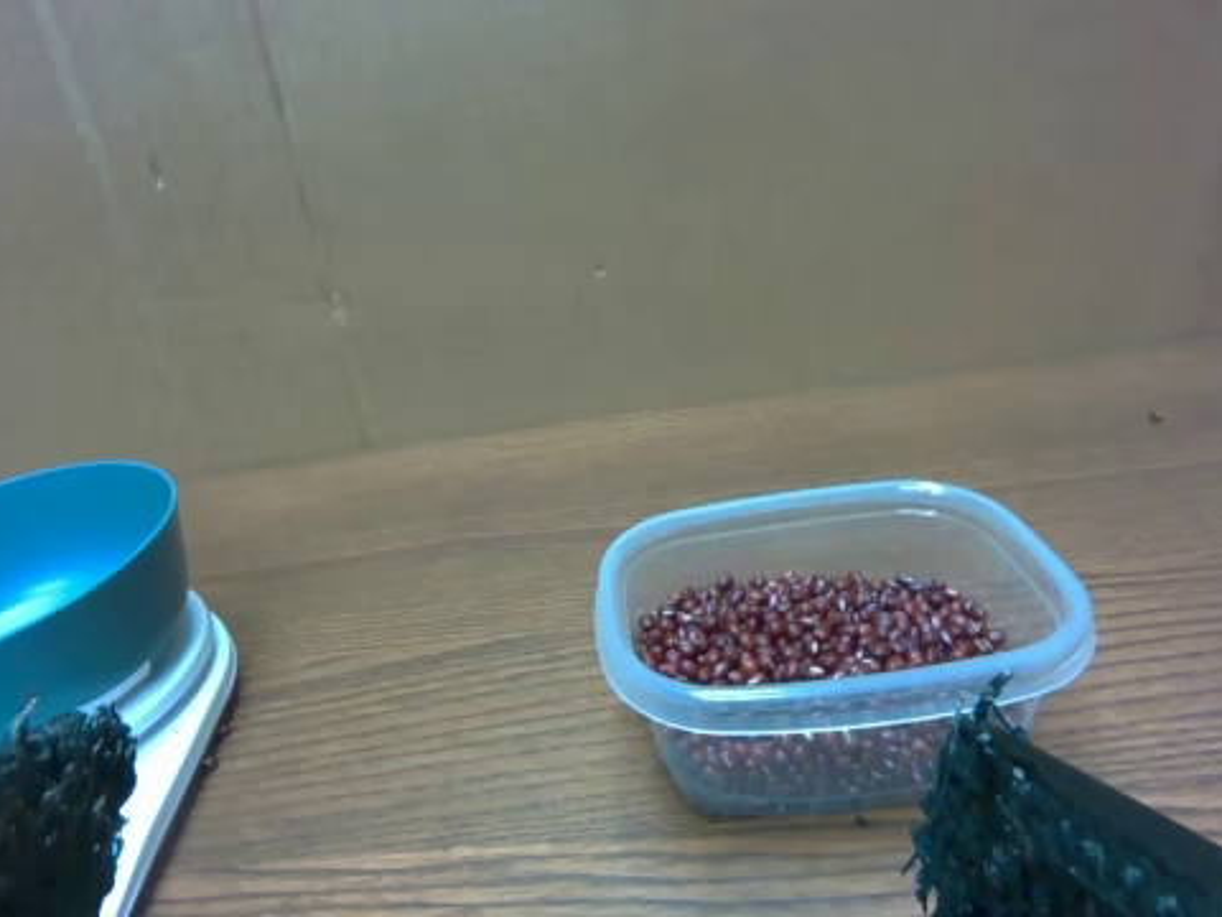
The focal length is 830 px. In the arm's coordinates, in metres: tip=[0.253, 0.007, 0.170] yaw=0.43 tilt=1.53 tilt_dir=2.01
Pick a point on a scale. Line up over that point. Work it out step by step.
Scale: at (169, 701)
Going straight down, the gripper lands: below the image
Error right in the image ≈ -0.185 m
Error up in the image ≈ 0.197 m
Image right, in the arm's axes = (cos(yaw), sin(yaw)) = (cos(0.43), sin(0.43)) = (0.909, 0.417)
Image up, in the arm's axes = (-sin(yaw), cos(yaw)) = (-0.417, 0.909)
Move = error right × image right + error up × image up = -0.185 × (0.909, 0.417) + 0.197 × (-0.417, 0.909) = (-0.250, 0.102) m
Goal = tip + move = (0.253, 0.007) + (-0.250, 0.102) = (0.003, 0.109) m
Length of the move = √((-0.250)² + 0.102²) = 0.270 m
Lined up to begin with (within 0.02 m)? 0.270 ≥ 0.02, so no
